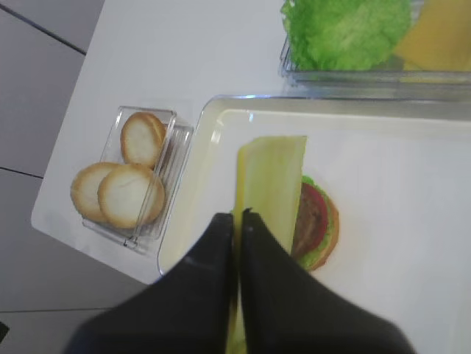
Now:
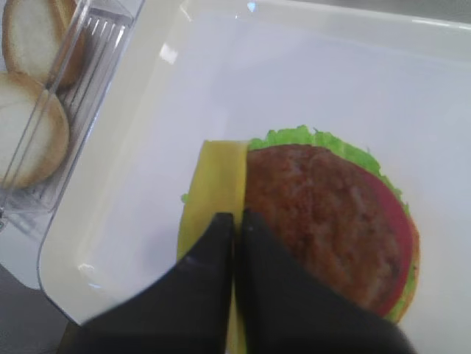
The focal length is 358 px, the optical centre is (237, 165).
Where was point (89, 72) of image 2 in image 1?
[171, 158]
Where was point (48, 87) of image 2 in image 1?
[153, 169]
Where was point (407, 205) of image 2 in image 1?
[332, 199]
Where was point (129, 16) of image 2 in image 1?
[191, 127]
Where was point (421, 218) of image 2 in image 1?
[338, 204]
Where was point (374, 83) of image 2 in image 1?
[313, 146]
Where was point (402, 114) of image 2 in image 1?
[326, 159]
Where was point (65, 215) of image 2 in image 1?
[169, 236]
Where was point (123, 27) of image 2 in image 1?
[187, 133]
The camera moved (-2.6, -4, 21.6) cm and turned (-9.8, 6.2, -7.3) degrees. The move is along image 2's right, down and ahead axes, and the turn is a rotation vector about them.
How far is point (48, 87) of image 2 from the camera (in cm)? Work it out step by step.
Same point in image 1: (153, 169)
Lens distortion: small
With the camera's turn undone = (153, 169) rotated by (9.8, -6.2, 7.3) degrees = (113, 93)
Parallax in x = 113 - 48 = 65 px
Pixels from centre = 113 - 237 = -124 px
Depth = (focal length * move right - pixels from centre * move ahead) / parallax = (358 * (-2.6) - (-124) * 21.6) / 65 = (-930.8 - (-2678.4)) / 65 = 1747.6 / 65 = 26.9 cm
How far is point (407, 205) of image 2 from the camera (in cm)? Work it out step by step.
Same point in image 1: (332, 199)
Lens distortion: small
With the camera's turn undone = (332, 199) rotated by (9.8, -6.2, 7.3) degrees = (290, 147)
Parallax in x = 290 - 407 = -117 px
Pixels from centre = 290 - 237 = 53 px
Depth = (focal length * move right - pixels from centre * move ahead) / parallax = (358 * (-2.6) - 53 * 21.6) / (-117) = (-930.8 - 1144.8) / (-117) = -2075.6 / (-117) = 17.7 cm
